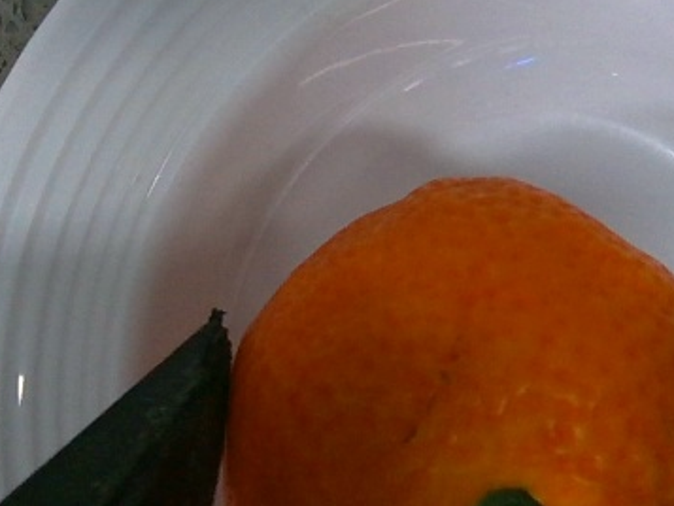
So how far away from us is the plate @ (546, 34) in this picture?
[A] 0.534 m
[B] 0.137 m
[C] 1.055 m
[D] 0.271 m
B
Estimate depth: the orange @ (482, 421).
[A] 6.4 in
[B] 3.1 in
B
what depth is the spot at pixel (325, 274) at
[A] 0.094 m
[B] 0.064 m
A
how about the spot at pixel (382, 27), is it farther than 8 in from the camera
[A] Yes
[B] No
B
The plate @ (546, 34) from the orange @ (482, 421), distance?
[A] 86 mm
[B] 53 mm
A
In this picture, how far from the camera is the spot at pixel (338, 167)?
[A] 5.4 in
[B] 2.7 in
A
